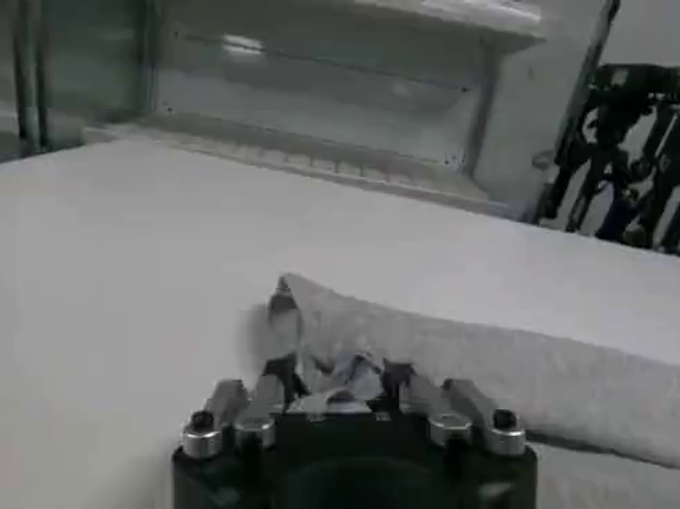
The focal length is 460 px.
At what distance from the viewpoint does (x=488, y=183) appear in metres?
1.123

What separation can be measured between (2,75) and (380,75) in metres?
0.918

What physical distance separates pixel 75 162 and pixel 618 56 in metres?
1.578

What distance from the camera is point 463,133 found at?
4.250ft

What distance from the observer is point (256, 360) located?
235 mm

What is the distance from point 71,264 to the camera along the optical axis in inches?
11.06

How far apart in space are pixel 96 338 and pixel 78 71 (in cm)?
89.9

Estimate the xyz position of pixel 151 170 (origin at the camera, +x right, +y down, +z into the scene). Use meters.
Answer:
(-0.214, -0.095, 0.507)

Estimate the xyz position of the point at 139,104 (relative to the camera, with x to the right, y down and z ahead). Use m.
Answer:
(-0.548, -0.409, 1.212)

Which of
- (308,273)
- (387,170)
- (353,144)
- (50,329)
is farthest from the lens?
(353,144)

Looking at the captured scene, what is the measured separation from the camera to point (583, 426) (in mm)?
231

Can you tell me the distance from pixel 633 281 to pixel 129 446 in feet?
1.642

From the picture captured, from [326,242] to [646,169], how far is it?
0.860 meters

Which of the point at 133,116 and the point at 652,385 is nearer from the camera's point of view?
the point at 652,385

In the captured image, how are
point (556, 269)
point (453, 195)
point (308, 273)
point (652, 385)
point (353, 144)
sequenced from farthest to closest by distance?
point (353, 144) → point (453, 195) → point (556, 269) → point (308, 273) → point (652, 385)

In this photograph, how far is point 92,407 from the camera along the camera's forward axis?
0.181 metres

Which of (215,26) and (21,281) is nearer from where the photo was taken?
(21,281)

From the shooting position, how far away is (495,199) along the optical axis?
1.069 meters

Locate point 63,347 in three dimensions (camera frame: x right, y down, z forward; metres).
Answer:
(-0.133, 0.045, 0.209)

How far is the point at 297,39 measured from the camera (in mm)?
1203

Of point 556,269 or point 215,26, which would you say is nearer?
point 556,269

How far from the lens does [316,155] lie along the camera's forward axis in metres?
1.123

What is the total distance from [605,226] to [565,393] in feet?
3.054
